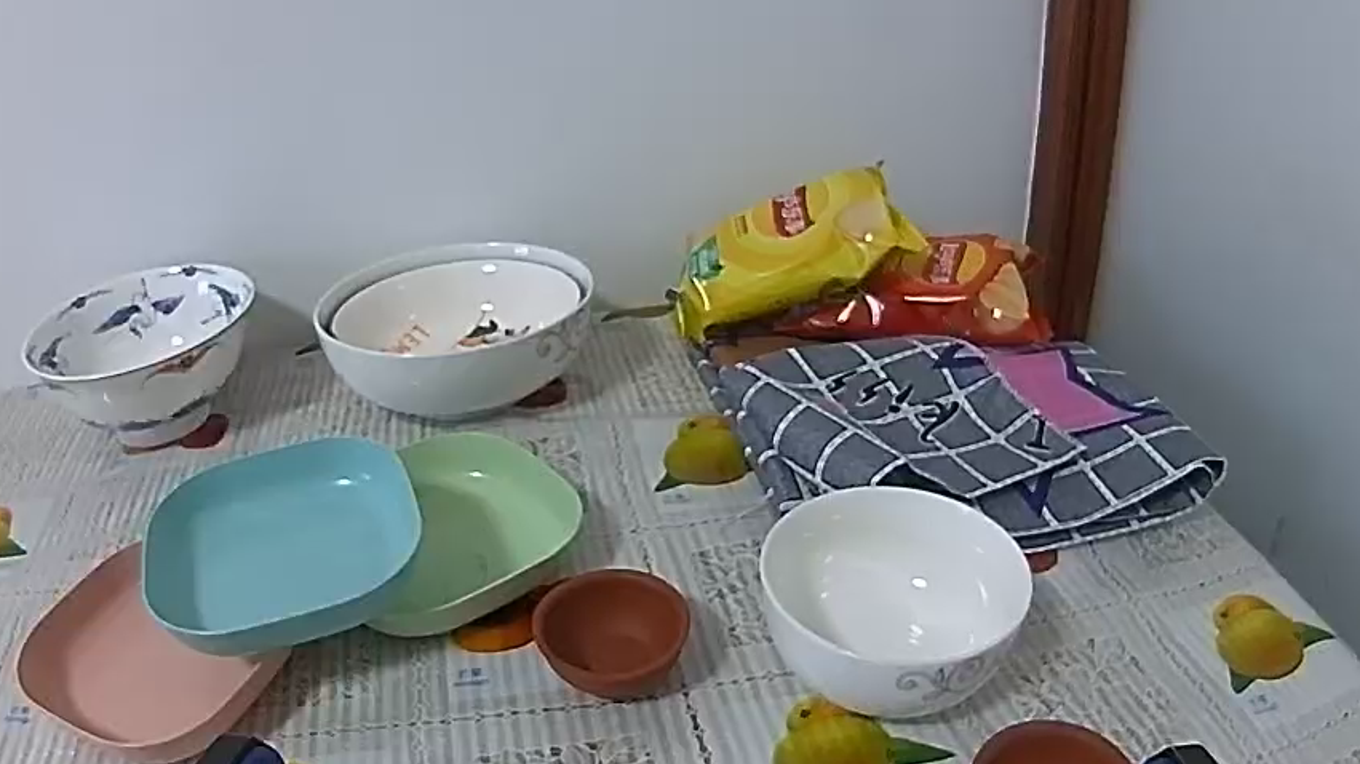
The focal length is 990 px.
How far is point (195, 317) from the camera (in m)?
0.67
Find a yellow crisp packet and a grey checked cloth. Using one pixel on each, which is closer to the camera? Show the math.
Yellow crisp packet: pixel (830, 230), depth ≈ 67.5 cm
Grey checked cloth: pixel (1042, 440), depth ≈ 57.1 cm
Depths: 57.1 < 67.5
Closer to the camera: grey checked cloth
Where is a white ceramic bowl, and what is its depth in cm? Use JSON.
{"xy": [892, 592], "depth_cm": 47.1}
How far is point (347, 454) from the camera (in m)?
0.49
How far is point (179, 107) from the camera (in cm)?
62.3
